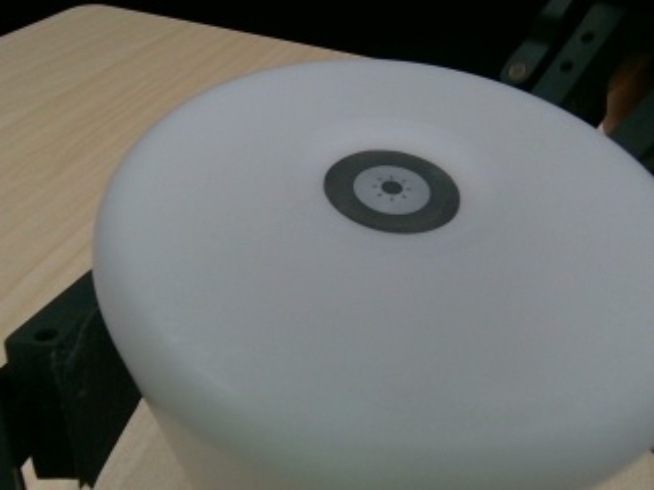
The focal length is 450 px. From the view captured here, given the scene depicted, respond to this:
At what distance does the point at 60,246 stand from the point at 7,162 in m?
0.09

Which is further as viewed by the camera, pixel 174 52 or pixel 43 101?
pixel 174 52

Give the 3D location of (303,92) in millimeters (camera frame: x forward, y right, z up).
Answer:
(73, -4, 25)

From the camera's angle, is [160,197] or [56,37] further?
[56,37]

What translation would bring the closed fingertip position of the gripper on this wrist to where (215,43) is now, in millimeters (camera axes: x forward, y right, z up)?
(275, -106, 185)

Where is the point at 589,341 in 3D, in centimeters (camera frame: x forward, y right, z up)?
(4.4, 2.6, -1.0)

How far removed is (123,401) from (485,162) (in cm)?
7.4

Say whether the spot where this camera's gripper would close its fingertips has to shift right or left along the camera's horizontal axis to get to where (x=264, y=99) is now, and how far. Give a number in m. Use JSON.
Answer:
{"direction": "left", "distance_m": 0.018}

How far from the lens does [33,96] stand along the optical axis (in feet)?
1.03

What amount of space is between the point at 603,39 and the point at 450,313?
0.12 metres

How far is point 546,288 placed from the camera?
0.159ft

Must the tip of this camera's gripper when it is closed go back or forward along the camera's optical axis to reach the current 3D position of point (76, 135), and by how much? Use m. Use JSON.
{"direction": "forward", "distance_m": 0.169}

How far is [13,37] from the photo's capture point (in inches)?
15.04

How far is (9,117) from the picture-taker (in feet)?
0.97

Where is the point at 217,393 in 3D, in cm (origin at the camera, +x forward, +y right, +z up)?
(3.9, -1.0, -1.3)

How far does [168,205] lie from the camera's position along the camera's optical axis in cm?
5.4

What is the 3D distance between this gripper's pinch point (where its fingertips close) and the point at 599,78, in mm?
97

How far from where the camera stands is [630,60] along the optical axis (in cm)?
13.8

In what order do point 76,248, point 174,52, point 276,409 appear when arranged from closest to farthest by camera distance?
point 276,409
point 76,248
point 174,52

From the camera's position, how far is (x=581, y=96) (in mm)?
135

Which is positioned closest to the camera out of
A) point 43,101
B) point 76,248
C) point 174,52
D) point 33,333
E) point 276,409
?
point 276,409

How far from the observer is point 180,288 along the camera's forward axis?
0.05m

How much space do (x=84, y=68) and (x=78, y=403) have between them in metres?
0.36

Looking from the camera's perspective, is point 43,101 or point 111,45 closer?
point 43,101

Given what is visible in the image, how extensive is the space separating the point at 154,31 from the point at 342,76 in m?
0.40

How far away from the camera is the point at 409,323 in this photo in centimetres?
4.4
